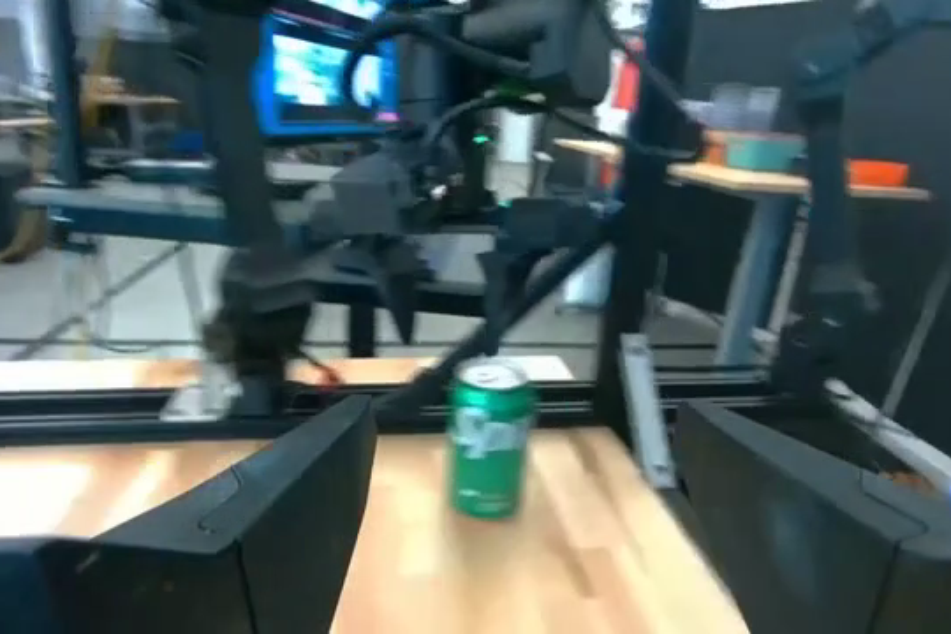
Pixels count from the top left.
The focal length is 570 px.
Input: I need to know whether the green canned beverage near (492,395) is less than 8 inches from the hand's fingertips.
Output: no
